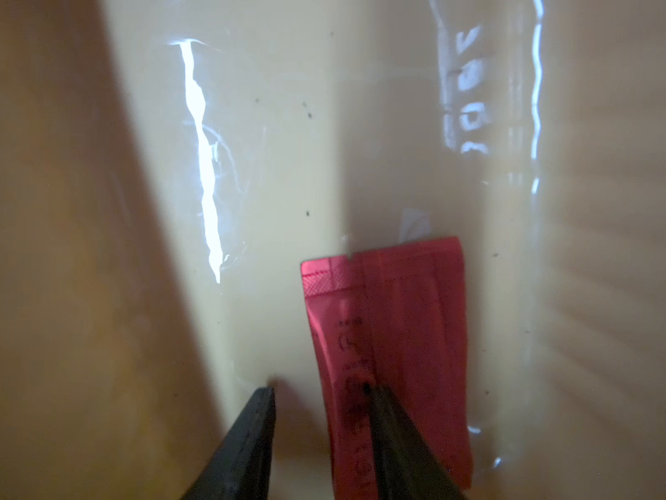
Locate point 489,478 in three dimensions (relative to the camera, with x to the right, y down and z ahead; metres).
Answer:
(0.062, 0.085, 0.117)

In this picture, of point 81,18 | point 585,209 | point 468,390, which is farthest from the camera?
point 468,390

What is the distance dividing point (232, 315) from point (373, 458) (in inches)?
2.45

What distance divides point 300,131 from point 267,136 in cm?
1.0

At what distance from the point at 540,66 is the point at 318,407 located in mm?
126

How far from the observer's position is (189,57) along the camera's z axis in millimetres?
74

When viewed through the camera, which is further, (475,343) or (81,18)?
(475,343)

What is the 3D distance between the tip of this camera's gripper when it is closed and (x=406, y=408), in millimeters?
30

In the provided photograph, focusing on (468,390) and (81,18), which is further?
(468,390)

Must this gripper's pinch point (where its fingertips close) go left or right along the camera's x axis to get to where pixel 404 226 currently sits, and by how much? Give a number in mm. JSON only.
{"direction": "right", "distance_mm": 27}

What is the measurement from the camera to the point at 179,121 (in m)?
0.078

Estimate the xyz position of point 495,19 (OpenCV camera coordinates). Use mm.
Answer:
(47, -63, 83)

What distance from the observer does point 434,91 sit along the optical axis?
0.086 meters

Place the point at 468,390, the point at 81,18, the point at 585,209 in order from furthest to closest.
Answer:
the point at 468,390 > the point at 585,209 > the point at 81,18

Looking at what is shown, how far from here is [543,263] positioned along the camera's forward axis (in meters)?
0.100

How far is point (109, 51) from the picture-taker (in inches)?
2.80

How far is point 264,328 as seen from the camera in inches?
3.68

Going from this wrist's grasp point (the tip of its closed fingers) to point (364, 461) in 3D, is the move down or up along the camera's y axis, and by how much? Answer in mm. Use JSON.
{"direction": "down", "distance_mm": 19}

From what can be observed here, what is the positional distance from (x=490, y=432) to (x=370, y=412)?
0.189ft

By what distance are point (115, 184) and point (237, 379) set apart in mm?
70

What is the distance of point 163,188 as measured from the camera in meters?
0.081

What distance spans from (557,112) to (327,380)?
4.22 inches

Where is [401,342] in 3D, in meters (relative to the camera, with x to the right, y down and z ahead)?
(0.023, 0.029, 0.095)

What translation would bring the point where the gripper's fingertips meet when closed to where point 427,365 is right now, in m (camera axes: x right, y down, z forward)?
(0.037, -0.013, 0.003)

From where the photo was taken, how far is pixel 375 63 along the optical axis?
0.269 ft

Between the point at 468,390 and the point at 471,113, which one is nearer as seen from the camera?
the point at 471,113

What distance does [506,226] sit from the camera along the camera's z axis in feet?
0.322
